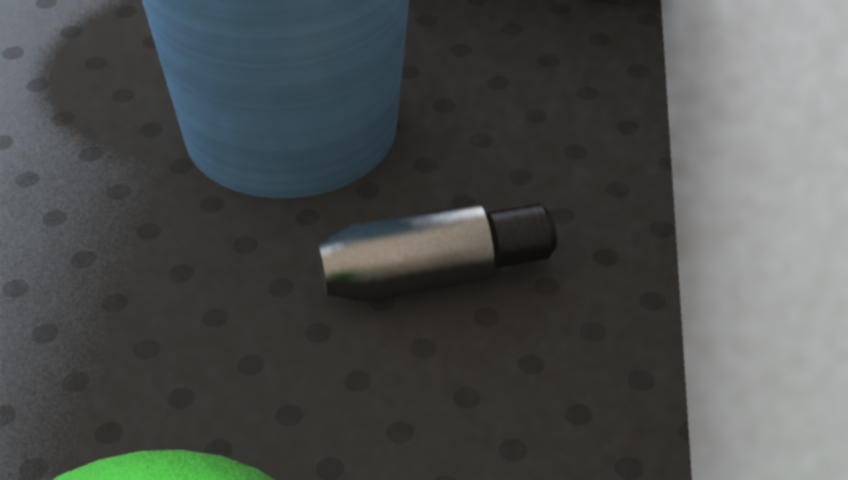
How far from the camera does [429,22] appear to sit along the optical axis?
14.60 inches

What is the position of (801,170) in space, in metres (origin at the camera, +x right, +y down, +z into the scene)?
(0.044, -0.008, 0.178)

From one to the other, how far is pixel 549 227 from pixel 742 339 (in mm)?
87

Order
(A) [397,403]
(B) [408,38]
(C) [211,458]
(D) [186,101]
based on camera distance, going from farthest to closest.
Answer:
(B) [408,38] → (D) [186,101] → (A) [397,403] → (C) [211,458]

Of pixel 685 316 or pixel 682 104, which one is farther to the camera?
pixel 682 104

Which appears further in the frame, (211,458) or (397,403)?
(397,403)

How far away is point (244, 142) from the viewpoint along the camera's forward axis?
1.029ft

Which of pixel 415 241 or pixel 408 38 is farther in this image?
pixel 408 38

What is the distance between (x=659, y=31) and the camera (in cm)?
36.7

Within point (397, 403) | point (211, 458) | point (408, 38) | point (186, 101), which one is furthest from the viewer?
point (408, 38)

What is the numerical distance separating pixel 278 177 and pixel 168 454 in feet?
0.397

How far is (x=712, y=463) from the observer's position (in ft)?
0.802

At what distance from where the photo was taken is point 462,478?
27.2cm

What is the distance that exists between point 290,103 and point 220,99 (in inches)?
0.57

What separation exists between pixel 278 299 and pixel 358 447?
0.136 ft

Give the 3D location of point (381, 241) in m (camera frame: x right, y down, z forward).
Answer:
(-0.008, 0.000, 0.294)

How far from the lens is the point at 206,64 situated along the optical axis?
300 millimetres

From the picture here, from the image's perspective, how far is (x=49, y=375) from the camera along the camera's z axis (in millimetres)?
290

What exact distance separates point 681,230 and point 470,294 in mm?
45

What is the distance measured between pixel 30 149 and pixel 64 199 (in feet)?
0.065

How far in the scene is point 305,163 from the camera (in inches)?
12.53

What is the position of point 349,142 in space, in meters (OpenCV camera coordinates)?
(-0.016, -0.021, 0.319)

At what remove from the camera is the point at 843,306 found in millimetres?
152
